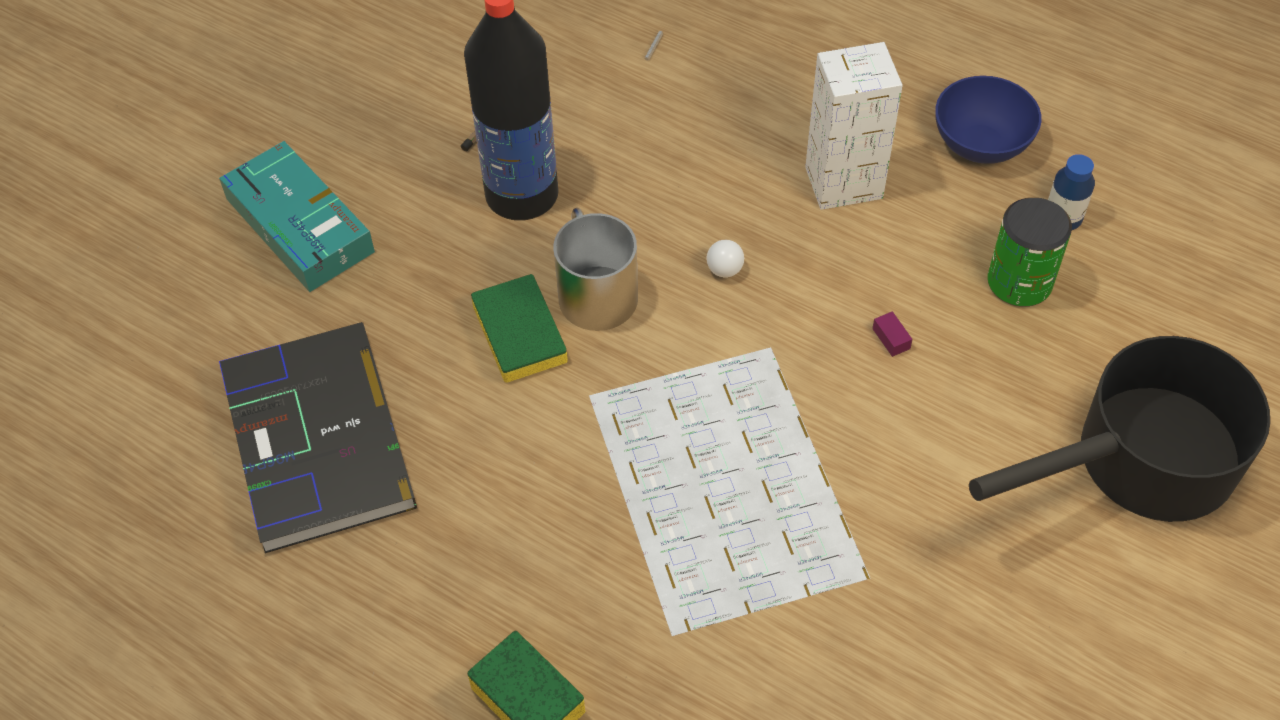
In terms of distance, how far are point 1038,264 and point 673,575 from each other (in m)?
0.524

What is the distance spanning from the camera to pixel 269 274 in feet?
6.006

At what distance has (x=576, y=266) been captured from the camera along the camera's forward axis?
71.30 inches

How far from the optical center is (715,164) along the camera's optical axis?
1.914 metres

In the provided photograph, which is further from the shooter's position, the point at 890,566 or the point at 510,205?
the point at 510,205

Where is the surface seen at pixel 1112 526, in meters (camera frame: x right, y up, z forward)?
(0.485, -0.171, 1.631)

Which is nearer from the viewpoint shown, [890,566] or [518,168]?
[890,566]

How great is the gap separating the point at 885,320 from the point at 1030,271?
165 mm

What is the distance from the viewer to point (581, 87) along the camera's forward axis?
1989 millimetres

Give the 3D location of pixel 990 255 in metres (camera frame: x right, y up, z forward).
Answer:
(0.404, 0.120, 1.830)

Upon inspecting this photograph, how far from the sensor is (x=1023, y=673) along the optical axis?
5.059 feet

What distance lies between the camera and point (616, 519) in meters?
1.644

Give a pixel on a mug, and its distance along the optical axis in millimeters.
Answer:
(594,257), 1810 millimeters

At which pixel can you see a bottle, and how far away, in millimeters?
(1074, 188), 1793 millimeters

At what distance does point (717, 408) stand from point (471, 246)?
0.360 metres

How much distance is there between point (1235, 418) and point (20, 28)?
1.564 m

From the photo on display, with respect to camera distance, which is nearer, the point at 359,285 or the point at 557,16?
the point at 359,285

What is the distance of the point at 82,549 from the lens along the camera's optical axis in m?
1.634

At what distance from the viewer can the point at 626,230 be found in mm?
1743
